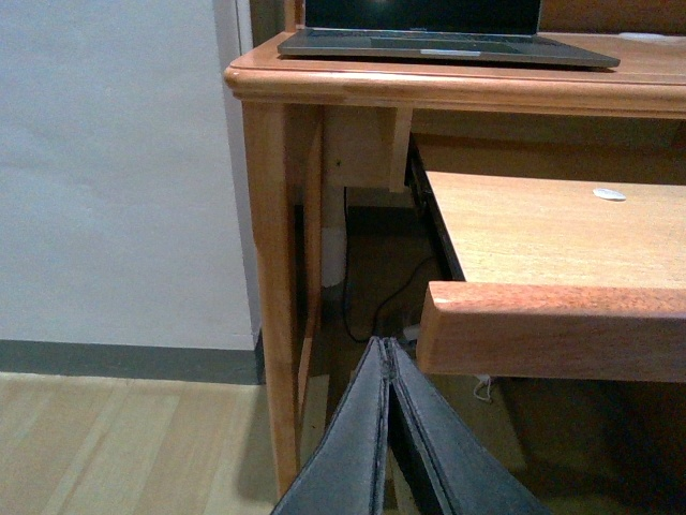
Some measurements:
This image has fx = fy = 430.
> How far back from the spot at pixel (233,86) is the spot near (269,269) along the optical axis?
The spot near (269,269) sits 12.2 centimetres further back.
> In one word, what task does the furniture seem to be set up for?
Working
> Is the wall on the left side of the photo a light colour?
Yes, it is.
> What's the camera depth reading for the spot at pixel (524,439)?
I'd say 88.2 centimetres.
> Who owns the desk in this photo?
Can't tell from the photo.
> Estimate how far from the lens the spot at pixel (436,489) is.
It's roughly 6.2 centimetres from the lens.
